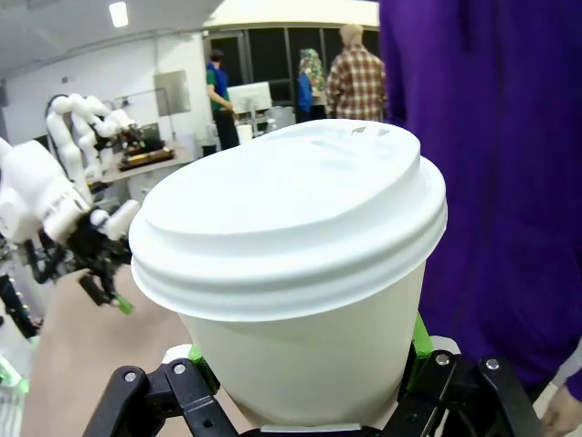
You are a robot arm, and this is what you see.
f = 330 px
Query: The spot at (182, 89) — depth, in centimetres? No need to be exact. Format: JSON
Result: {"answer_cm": 555}
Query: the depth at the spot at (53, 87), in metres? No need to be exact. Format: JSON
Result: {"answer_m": 4.44}
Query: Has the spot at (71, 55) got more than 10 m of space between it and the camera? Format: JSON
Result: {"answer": false}
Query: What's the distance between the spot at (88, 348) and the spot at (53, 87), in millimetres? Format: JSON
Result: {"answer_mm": 6014}
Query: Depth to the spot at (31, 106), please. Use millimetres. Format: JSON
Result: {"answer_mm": 4339}
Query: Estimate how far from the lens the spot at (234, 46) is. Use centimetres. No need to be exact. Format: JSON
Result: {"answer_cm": 562}
